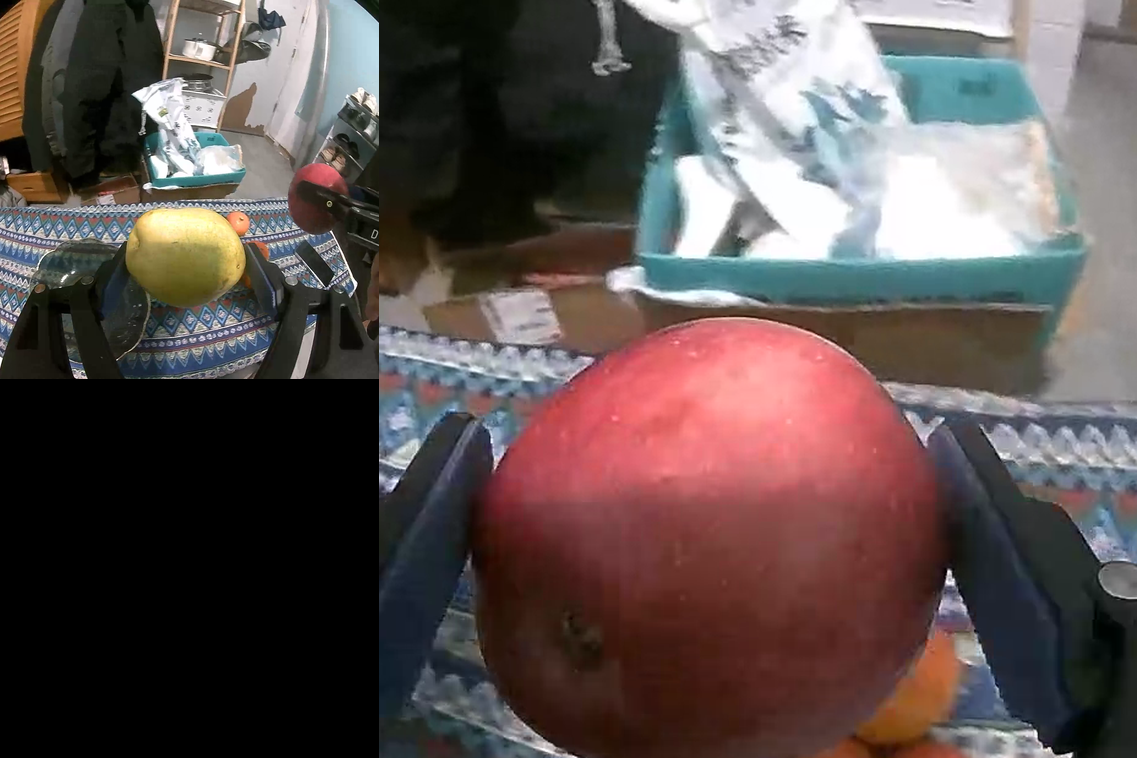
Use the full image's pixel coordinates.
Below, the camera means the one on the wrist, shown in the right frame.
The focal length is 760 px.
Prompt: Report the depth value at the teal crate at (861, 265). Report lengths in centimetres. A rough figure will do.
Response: 54 centimetres or so.

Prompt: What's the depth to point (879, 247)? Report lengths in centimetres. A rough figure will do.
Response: About 57 centimetres from the camera.

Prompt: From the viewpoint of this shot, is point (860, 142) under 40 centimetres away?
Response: no

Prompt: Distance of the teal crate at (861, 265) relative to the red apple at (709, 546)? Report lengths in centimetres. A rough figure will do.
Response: My estimate is 48 centimetres.

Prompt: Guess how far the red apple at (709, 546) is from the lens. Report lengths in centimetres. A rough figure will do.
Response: It's 8 centimetres away.

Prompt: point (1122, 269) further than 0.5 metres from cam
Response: yes

